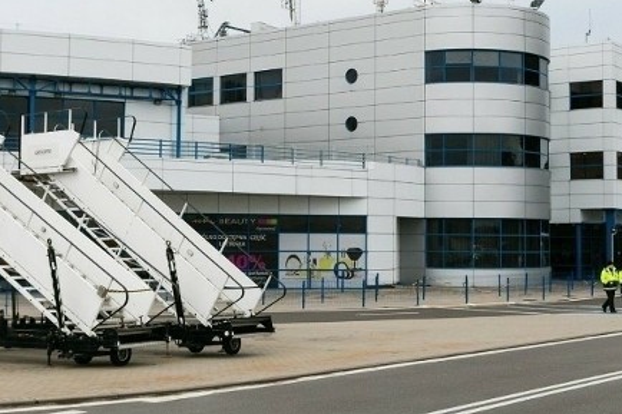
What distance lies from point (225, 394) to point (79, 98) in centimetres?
3128

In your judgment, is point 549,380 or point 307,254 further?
point 307,254

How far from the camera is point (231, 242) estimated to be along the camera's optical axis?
135 ft

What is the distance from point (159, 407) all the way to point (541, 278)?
129 ft

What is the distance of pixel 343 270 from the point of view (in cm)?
4348

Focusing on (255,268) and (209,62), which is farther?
(209,62)

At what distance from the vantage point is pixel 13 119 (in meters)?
41.7

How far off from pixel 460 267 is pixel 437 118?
6.97 metres

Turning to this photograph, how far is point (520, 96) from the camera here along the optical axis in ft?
156

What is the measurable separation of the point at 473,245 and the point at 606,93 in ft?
45.3

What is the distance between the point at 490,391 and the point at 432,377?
184 centimetres

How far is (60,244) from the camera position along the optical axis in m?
16.7

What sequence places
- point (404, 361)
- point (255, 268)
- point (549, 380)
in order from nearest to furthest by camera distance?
point (549, 380)
point (404, 361)
point (255, 268)

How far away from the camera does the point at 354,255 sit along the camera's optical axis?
43926 mm

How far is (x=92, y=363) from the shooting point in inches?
650

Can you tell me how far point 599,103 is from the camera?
180ft

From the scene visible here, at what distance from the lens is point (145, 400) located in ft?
41.4

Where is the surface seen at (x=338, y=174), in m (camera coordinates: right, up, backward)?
(1.18, 1.40, -43.15)

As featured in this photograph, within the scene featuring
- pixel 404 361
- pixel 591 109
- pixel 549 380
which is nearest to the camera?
pixel 549 380

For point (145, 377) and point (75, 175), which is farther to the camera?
point (75, 175)

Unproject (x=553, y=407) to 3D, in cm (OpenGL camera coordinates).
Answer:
(278, -229, -1169)

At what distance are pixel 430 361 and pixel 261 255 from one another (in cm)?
2539

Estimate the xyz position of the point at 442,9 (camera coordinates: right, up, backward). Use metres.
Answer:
(6.10, 9.20, -47.16)
